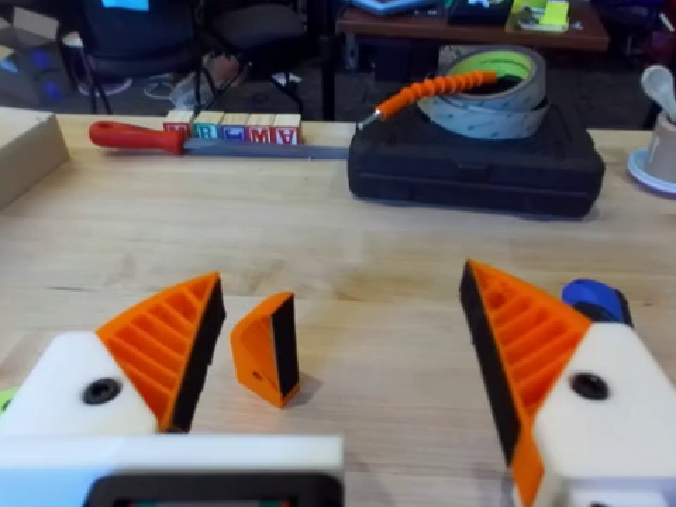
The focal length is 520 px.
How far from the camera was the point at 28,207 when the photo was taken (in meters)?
0.498

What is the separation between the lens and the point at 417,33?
130.1cm

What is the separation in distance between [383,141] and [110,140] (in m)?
0.305

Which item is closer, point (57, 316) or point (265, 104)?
point (57, 316)

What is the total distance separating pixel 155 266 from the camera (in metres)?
0.433

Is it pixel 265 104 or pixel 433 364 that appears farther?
pixel 265 104

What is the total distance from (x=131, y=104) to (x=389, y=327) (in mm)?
2546

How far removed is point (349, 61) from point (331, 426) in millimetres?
2969

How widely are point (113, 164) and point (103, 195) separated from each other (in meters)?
0.063

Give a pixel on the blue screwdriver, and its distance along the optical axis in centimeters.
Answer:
(597, 299), 35.7 centimeters

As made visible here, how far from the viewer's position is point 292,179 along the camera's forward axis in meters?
0.538

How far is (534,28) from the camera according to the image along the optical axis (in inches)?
49.23

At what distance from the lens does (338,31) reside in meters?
1.352

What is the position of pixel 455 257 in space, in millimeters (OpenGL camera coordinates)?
(101, -3, -446)

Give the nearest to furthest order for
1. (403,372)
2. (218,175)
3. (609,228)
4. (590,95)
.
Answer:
(403,372) < (609,228) < (218,175) < (590,95)

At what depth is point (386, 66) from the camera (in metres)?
1.460

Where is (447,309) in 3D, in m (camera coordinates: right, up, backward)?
(0.084, -0.043, -0.398)

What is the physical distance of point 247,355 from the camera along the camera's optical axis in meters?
0.315
